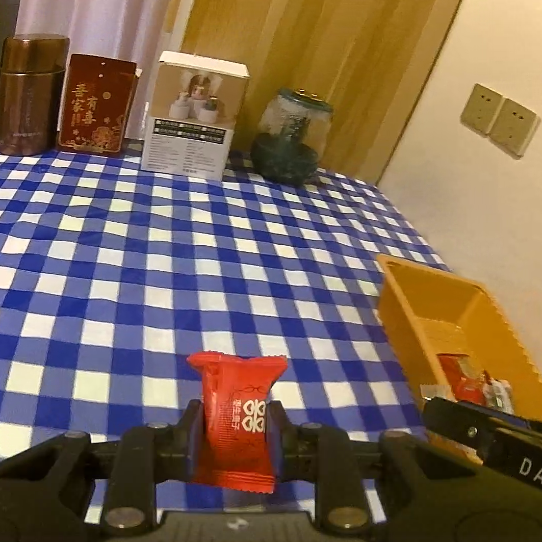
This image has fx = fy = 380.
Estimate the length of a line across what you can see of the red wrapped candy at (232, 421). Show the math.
Real size ≈ 5.9 cm
Endpoints: (228, 489), (237, 355)
Size in the image = √((237 − 228)² + (489 − 355)²) = 134 px
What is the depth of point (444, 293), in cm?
46.8
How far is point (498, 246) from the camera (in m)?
0.524
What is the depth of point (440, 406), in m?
0.171
